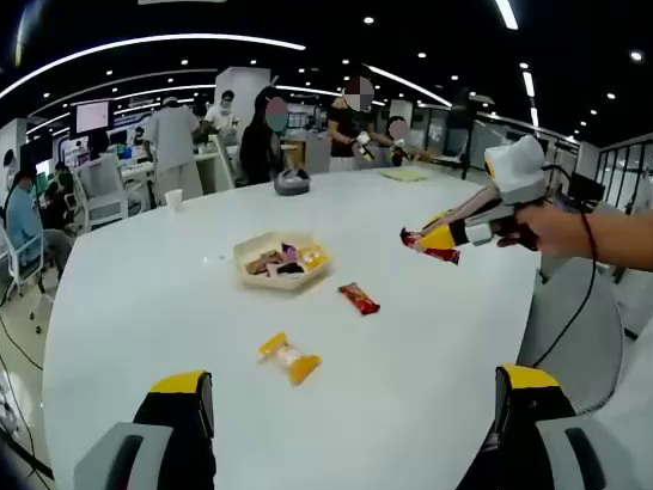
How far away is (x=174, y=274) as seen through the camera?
0.485 meters

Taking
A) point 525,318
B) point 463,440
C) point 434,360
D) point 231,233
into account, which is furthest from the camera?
point 231,233

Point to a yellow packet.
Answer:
(291,357)

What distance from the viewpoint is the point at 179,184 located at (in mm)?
1990

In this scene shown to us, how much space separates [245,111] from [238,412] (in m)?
5.828

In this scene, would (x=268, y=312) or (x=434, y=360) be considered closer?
(x=434, y=360)

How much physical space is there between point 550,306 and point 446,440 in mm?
403

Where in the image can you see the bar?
[443, 255]

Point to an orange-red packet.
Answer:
(359, 299)

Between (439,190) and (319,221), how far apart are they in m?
0.850

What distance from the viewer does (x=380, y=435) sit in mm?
218

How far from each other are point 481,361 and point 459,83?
5701mm

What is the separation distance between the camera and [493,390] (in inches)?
9.89

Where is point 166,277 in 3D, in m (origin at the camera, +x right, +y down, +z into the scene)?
(-0.349, 0.067, 0.470)

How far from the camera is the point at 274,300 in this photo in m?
0.431

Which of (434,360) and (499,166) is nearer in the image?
(499,166)

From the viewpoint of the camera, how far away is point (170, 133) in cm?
175.3

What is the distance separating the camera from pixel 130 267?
493 millimetres

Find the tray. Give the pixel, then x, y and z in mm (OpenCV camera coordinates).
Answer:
[246, 273], at (-160, 55, 489)

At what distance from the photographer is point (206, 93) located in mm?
4764

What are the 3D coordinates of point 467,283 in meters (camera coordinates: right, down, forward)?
(0.305, 0.084, 0.487)
